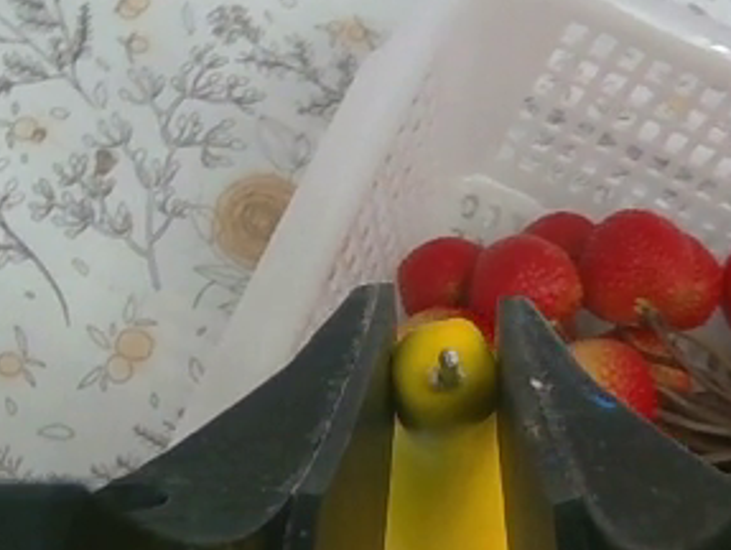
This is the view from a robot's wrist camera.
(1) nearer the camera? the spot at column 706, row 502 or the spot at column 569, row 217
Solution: the spot at column 706, row 502
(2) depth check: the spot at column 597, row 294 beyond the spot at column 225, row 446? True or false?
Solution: true
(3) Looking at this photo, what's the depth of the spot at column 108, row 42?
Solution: approx. 40.1 cm
